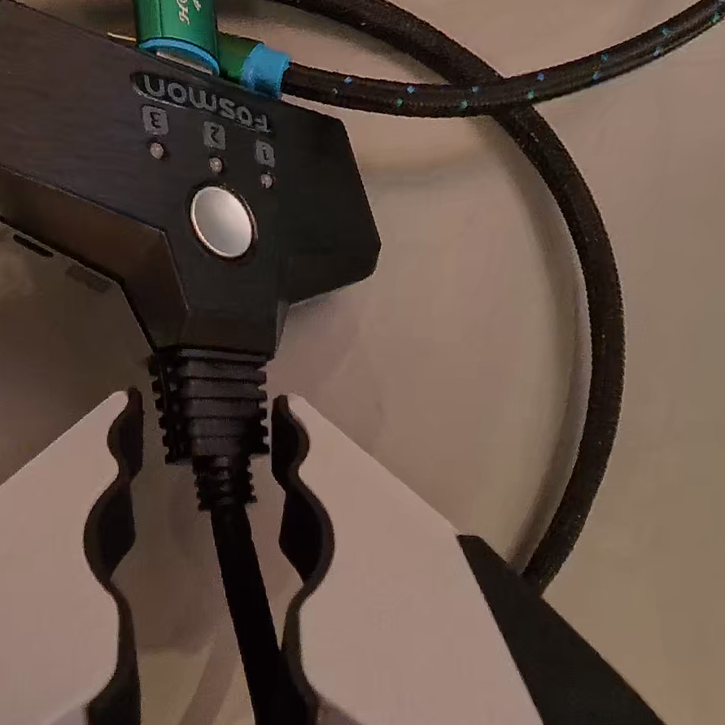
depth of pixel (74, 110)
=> 116 millimetres
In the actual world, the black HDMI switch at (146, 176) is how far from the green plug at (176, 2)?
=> 46 millimetres
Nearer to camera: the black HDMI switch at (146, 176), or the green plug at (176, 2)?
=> the black HDMI switch
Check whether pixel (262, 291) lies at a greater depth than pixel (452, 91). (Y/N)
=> N
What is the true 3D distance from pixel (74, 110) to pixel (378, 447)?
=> 112 millimetres
